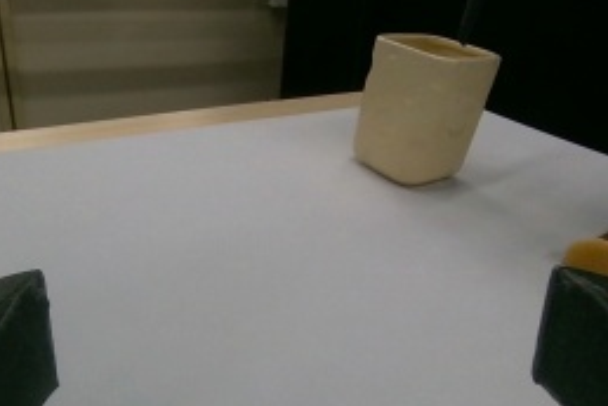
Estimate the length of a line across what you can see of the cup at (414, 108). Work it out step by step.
Actual size ~ 9.6 cm
Endpoints: (364, 96), (476, 124)
Size in the image = sqrt((476 - 364)**2 + (124 - 96)**2) = 115 px
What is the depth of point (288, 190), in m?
0.412
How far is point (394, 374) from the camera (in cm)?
25.2
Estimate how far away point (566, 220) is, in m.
0.421
